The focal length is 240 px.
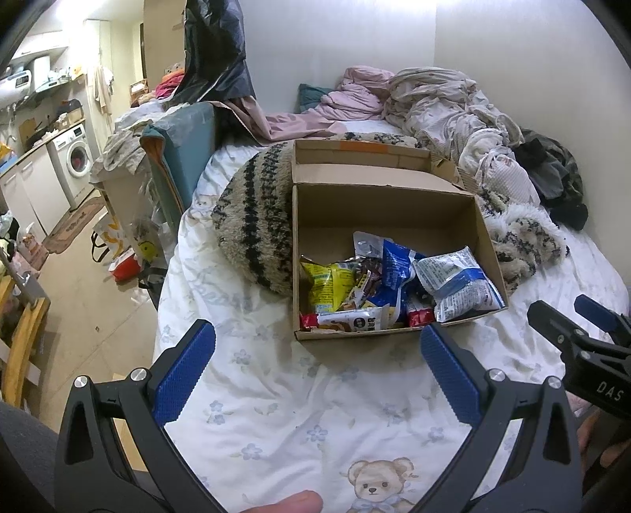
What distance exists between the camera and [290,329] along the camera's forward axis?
30.9cm

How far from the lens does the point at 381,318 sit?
0.27 m

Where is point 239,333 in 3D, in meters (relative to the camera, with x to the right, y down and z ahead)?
(-0.104, 0.107, 0.301)

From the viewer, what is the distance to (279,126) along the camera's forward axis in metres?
1.10

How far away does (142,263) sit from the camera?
0.67 metres

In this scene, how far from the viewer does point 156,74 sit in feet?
3.13

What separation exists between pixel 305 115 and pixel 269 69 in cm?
48.4

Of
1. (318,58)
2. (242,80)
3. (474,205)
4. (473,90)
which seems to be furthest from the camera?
(318,58)

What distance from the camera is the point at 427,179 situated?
1.227ft

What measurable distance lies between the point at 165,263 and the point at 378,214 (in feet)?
2.04

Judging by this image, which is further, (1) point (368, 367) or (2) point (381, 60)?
(2) point (381, 60)

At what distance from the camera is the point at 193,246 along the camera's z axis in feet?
1.40

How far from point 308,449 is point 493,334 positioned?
313 millimetres

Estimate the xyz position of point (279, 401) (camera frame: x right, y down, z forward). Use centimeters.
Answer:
(-4.3, 17.0, 23.8)

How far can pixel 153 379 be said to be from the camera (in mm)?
61

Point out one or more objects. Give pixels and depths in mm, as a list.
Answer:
- cardboard box (388, 205): 338 mm

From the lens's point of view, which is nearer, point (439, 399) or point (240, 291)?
point (439, 399)

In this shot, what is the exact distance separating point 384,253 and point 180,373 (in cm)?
26.5
